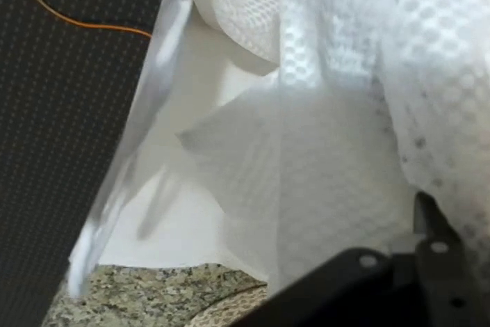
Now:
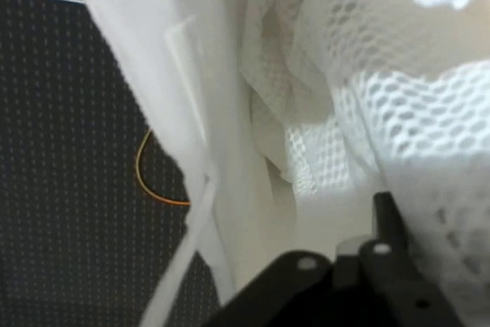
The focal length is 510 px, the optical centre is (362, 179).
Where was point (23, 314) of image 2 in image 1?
out of view
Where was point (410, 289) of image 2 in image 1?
on the gripper
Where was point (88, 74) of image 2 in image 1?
out of view
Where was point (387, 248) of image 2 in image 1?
on the gripper
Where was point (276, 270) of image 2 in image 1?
on the gripper
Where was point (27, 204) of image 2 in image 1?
out of view
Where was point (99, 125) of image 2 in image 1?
out of view
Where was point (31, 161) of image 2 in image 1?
out of view
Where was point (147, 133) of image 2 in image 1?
out of view
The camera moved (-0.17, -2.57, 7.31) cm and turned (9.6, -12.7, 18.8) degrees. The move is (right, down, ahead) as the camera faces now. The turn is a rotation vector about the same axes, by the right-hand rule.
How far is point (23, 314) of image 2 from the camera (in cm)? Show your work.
Same point in image 1: out of view, so can't triangulate
Depth ≈ 150.2 cm
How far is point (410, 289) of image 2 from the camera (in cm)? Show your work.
Same point in image 1: it moves with the camera, so can't triangulate
Depth ≈ 10.3 cm
